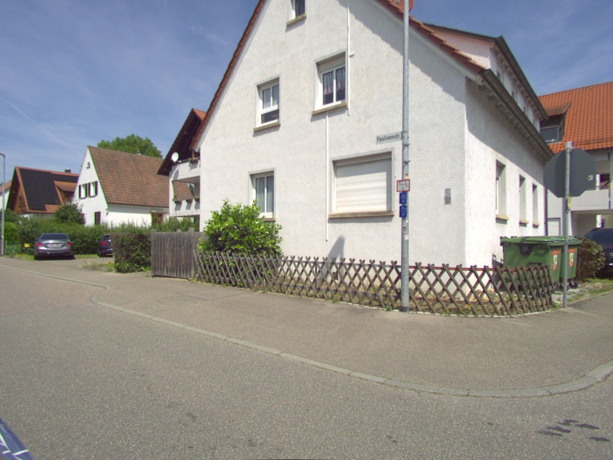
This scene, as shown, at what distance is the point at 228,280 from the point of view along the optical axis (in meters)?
9.55

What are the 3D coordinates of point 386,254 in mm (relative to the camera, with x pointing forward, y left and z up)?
(8861, -1831, -544)

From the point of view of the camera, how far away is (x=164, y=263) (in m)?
11.5

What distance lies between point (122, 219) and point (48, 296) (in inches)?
1016

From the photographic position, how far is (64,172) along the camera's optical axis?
51.3 meters

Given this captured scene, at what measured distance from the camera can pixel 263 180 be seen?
38.9 ft

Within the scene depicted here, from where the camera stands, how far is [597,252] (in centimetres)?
1058

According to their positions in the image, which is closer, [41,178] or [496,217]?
[496,217]

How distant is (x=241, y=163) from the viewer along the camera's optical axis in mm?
12103

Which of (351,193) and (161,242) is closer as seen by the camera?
(351,193)

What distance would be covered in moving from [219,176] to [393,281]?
7.00 metres

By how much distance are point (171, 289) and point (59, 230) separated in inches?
779

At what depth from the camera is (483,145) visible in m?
8.89

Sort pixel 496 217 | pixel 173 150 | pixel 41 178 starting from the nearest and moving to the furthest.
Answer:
pixel 496 217 → pixel 173 150 → pixel 41 178

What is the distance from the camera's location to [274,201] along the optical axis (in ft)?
36.6

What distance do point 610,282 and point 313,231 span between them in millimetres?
8666

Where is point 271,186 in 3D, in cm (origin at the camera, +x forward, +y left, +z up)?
(1165, 108, 130)

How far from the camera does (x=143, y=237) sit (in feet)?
43.3

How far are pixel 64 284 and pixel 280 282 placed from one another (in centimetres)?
681

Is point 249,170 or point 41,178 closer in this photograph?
point 249,170

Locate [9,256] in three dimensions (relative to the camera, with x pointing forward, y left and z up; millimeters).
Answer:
(23295, 18640, -1595)

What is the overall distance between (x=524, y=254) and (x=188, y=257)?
8.44 m

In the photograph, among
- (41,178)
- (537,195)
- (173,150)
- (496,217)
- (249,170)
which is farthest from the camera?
(41,178)
